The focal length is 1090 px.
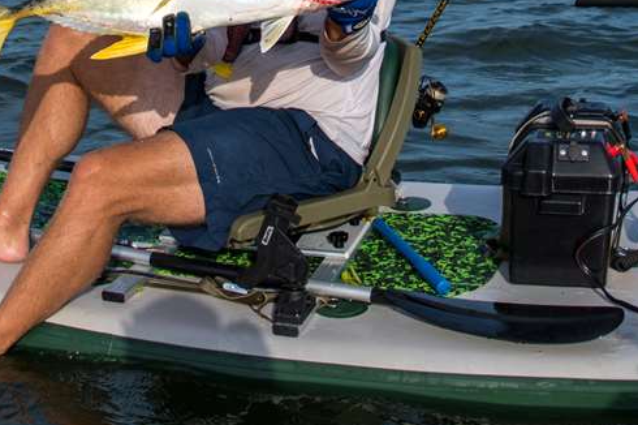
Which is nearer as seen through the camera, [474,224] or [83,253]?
[83,253]

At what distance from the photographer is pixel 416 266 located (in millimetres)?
5286

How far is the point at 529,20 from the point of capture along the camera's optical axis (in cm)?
1409

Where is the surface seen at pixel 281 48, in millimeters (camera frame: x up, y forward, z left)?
(736, 4896, 165)

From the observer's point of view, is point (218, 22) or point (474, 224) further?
point (474, 224)

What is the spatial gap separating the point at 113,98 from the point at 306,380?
63.8 inches

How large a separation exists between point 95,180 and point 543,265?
206 centimetres

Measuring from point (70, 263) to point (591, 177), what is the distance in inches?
89.3

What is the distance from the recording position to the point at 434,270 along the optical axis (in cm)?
521

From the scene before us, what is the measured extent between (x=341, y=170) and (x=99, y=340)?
4.40ft

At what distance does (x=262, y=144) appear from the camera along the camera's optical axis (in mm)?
4765

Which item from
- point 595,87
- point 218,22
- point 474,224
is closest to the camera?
point 218,22

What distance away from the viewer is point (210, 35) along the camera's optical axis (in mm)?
4696

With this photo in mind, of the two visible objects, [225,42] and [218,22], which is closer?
[218,22]

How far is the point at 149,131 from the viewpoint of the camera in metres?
5.27

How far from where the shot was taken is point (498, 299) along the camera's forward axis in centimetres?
507

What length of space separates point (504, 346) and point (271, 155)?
1235 millimetres

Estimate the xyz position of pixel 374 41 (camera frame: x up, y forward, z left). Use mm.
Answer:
(730, 4675, -233)

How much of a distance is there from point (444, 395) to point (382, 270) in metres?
0.86

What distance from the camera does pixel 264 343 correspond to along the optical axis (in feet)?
15.5

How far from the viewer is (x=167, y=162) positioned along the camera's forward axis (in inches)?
183

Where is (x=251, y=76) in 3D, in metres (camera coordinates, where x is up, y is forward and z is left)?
(0.62, 4.94, 0.30)

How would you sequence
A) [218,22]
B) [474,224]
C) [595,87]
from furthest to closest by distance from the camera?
[595,87], [474,224], [218,22]
